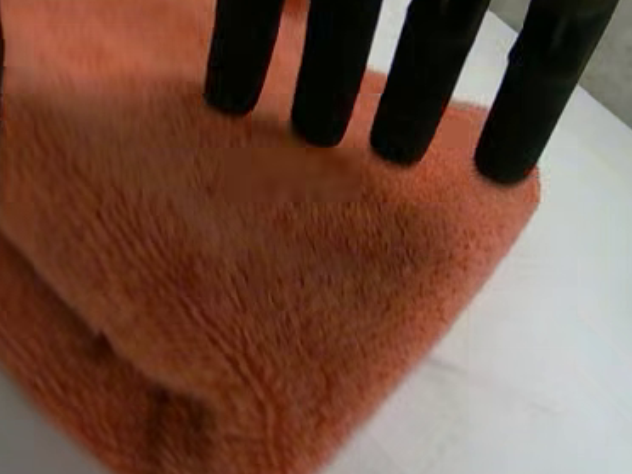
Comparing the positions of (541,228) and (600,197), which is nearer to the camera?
(541,228)

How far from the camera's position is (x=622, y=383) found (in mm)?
260

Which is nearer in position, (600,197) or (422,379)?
(422,379)

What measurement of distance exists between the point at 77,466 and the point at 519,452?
0.130m

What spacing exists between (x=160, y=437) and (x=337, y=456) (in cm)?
5.0

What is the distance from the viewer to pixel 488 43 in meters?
0.556

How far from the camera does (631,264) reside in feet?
1.185

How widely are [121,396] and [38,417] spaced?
16 mm

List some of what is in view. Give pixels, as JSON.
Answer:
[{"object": "orange towel", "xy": [216, 320]}]

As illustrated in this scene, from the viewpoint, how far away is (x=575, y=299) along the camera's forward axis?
0.290 meters

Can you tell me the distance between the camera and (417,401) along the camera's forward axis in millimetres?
186

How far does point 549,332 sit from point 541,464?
0.070m

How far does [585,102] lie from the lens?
1.960 feet

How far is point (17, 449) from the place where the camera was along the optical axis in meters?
0.113

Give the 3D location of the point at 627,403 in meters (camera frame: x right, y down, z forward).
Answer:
(0.113, 0.061, 0.251)

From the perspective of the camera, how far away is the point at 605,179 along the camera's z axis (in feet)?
1.480

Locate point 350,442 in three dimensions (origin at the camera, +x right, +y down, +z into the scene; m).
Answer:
(0.008, 0.050, 0.160)
